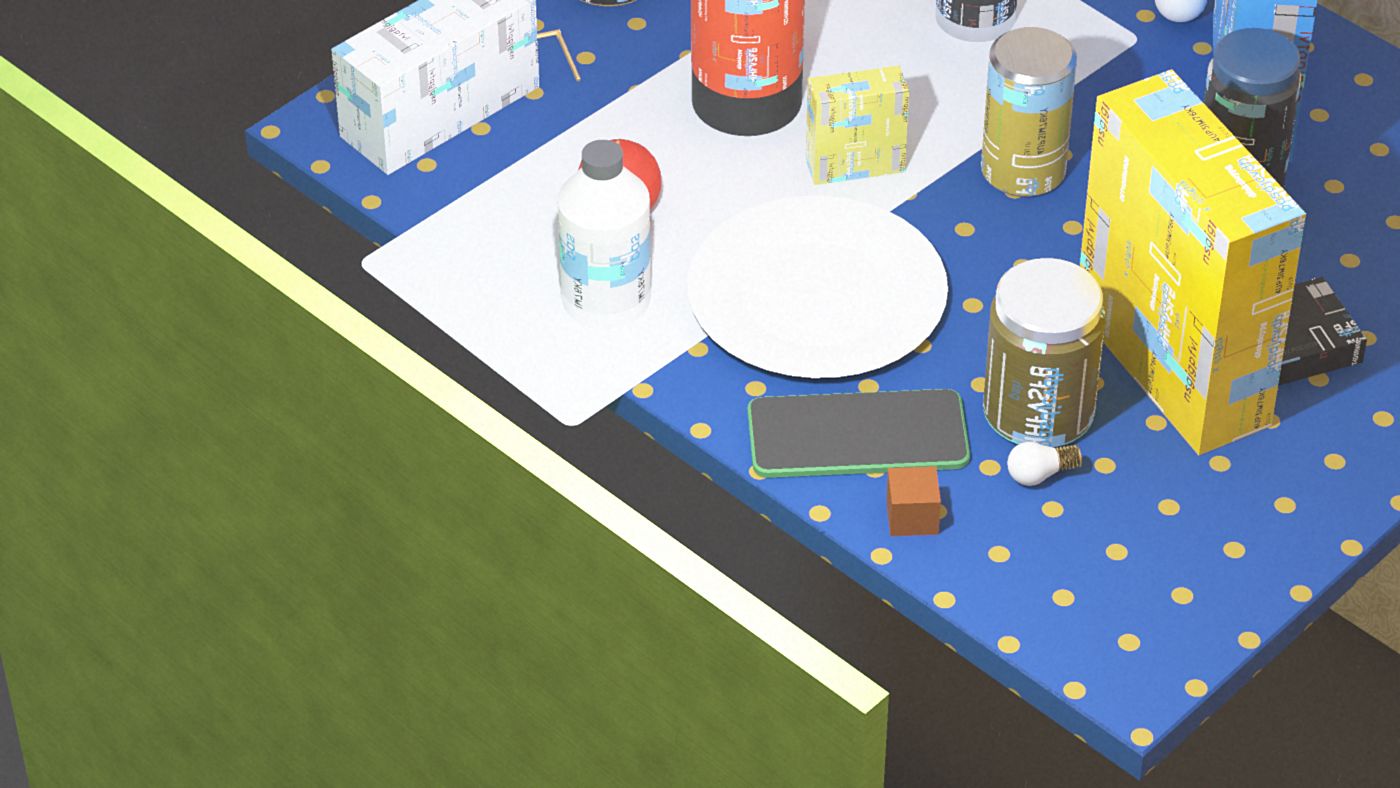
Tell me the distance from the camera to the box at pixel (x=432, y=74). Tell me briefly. Around 2.80 m.
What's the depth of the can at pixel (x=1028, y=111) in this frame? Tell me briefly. The camera is 2.74 m from the can at pixel (x=1028, y=111).
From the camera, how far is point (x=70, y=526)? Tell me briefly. It's 2.74 m away.
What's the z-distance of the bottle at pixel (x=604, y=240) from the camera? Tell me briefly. About 2.64 m from the camera.
